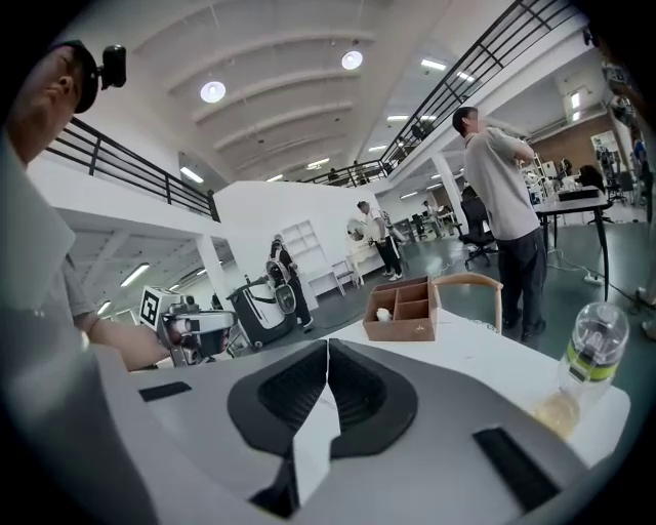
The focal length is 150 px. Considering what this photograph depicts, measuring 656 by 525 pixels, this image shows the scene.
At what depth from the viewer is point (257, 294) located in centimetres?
228.3

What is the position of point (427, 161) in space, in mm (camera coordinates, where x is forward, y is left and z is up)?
(3382, -2713, 2838)

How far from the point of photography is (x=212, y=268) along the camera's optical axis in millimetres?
2485

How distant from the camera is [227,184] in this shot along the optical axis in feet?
16.351

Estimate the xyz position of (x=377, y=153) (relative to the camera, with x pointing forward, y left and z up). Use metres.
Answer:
(7.272, -2.656, 6.131)

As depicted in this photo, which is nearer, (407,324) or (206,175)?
(407,324)

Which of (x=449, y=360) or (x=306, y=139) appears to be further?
(x=306, y=139)

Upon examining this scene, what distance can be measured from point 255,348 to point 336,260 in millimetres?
2421

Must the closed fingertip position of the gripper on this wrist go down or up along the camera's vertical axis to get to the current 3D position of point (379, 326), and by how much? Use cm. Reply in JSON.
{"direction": "down", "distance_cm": 11.4}

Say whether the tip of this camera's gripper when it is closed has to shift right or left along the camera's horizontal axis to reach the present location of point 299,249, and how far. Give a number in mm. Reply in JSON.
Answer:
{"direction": "left", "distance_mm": 668}

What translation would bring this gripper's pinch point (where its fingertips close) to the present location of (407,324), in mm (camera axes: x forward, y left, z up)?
(233, -197, -94)

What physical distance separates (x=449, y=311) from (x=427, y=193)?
771.3cm

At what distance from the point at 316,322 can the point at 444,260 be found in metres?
2.699

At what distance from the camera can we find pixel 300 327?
2474 millimetres

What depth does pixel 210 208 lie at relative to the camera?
3.168 m

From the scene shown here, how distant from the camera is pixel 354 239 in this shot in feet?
11.967

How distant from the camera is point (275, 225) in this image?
3.386 metres

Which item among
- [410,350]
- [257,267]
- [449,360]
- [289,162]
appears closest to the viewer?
[449,360]

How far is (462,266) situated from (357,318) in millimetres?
1923

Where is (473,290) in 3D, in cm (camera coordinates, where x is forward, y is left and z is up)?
(144.0, -170.9, -31.6)

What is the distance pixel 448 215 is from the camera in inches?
240.53

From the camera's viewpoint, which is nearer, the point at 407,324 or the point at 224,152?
the point at 407,324

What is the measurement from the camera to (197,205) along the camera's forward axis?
119.15 inches

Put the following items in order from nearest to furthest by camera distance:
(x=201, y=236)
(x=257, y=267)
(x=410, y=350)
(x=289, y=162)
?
(x=410, y=350) → (x=201, y=236) → (x=257, y=267) → (x=289, y=162)

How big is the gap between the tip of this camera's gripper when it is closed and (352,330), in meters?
0.476

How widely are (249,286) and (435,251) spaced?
4.193 metres

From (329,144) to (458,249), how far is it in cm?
690.1
